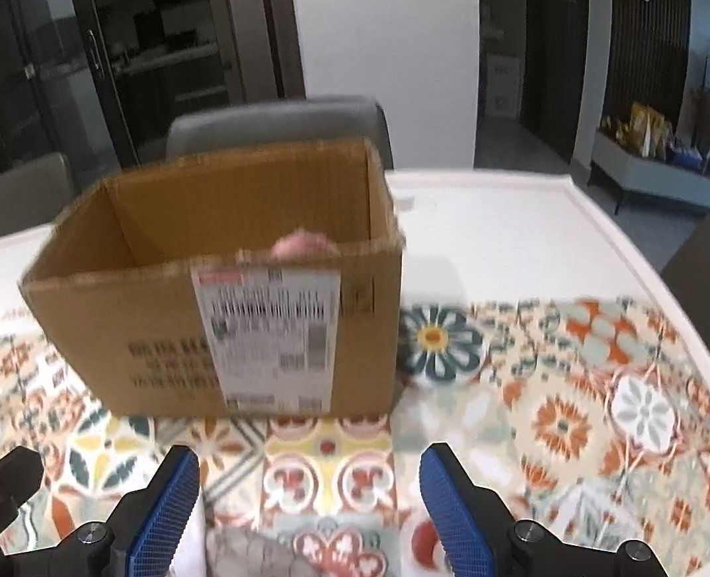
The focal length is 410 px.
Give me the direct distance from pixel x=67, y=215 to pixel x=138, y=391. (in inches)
Roughly 5.7 in in a straight line.
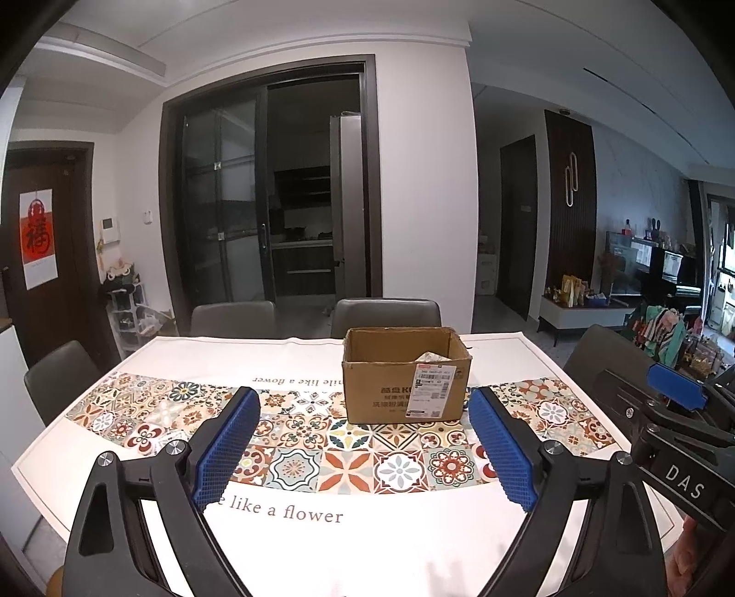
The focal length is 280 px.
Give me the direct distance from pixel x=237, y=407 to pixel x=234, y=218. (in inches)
Roughly 75.0 in in a straight line.
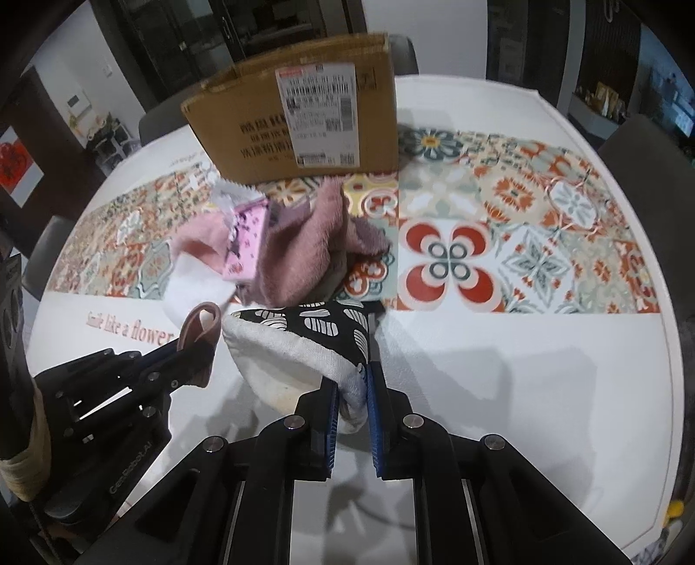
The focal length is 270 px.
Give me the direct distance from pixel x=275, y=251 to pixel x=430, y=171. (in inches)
Roughly 8.1 in in a straight line.
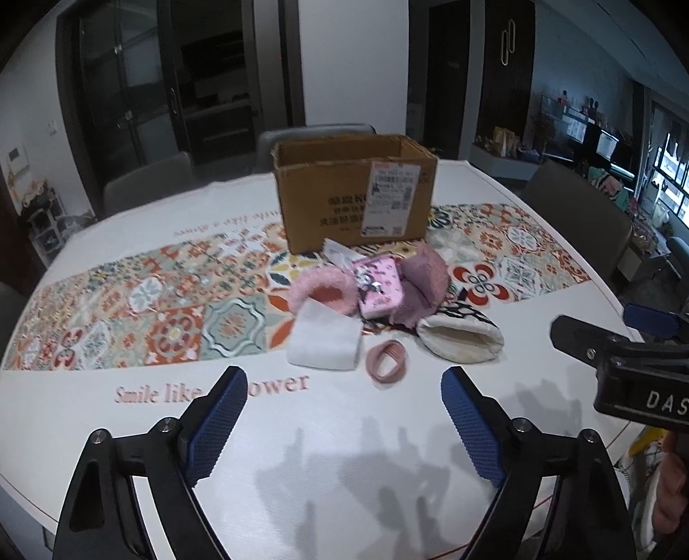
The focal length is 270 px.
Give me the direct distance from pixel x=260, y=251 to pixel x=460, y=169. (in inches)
Roughly 25.2 in in a straight line.
